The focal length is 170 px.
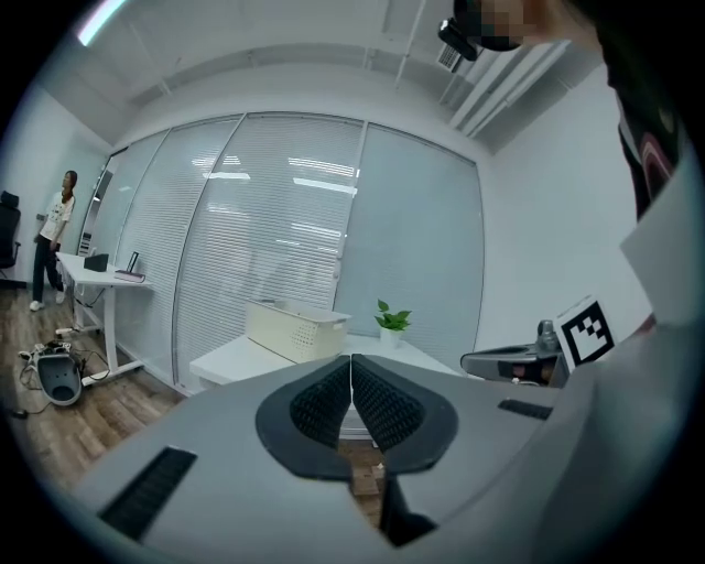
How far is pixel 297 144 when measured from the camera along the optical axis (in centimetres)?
100.6

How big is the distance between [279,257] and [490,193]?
1855mm

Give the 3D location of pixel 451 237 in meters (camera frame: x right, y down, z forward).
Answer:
(0.718, -0.299, 1.077)

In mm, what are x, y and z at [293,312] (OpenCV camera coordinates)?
(-275, 160, 754)

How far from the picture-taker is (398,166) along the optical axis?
1.077 meters

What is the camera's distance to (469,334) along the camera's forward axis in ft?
3.412

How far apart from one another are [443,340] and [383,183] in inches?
45.73

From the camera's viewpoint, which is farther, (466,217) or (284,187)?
(466,217)

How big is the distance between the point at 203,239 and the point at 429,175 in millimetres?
1704

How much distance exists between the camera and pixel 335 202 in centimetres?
100.0

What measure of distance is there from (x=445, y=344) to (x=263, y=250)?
4.376 feet

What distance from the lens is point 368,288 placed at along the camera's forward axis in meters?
0.980

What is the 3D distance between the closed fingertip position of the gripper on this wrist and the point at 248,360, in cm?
43.1

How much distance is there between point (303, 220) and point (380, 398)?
1034 mm

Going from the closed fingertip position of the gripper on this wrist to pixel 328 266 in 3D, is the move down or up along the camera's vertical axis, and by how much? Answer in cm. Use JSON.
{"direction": "up", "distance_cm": 12.8}

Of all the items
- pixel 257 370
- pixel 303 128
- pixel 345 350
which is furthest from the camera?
pixel 303 128

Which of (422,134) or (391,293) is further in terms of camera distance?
(422,134)

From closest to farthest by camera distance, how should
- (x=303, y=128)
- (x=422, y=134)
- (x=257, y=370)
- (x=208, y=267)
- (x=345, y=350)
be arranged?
1. (x=257, y=370)
2. (x=345, y=350)
3. (x=208, y=267)
4. (x=303, y=128)
5. (x=422, y=134)

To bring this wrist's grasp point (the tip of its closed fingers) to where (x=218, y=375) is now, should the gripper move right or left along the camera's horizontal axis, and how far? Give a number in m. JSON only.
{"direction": "left", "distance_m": 0.304}

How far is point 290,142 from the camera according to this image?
100.1 centimetres

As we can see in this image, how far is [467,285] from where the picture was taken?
106.5 centimetres

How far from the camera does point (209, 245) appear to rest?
0.888m

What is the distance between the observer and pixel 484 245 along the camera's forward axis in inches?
43.70

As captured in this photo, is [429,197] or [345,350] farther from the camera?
[429,197]

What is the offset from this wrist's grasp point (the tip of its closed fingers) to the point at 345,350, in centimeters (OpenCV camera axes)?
(-3.3, 23.8, 52.8)

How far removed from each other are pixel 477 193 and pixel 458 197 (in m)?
0.266

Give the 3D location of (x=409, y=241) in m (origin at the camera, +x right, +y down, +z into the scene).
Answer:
(0.374, -0.241, 1.034)
